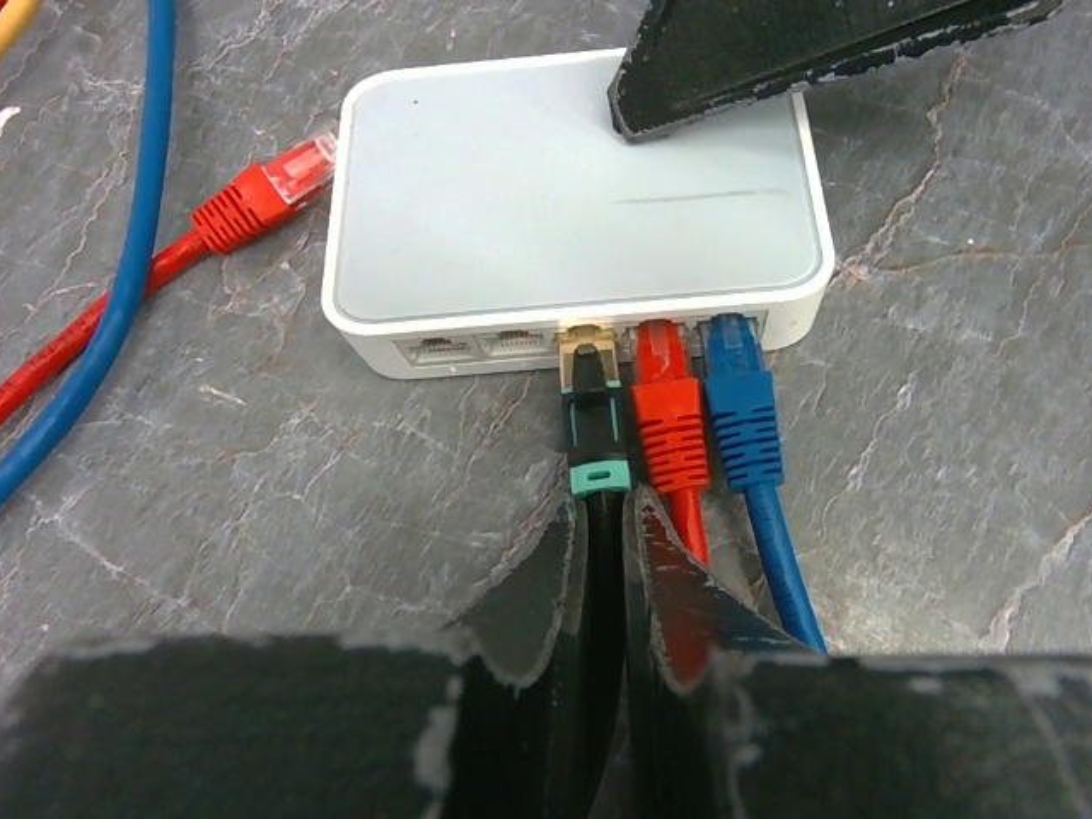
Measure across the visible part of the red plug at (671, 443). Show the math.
Physical size ~ 1.2 cm
Endpoints: (644, 448), (703, 438)
Size in pixels = sqrt((703 - 644)**2 + (448 - 438)**2) = 60 px
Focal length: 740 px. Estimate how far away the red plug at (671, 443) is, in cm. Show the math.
Depth = focal length * physical size / size in pixels = 740 * 1.2 / 60 = 14.8 cm
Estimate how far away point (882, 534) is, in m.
0.149
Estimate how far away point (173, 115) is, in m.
0.199
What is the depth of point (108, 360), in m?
0.168
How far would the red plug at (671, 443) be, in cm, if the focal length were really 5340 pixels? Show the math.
Depth = focal length * physical size / size in pixels = 5340 * 1.2 / 60 = 106.8 cm
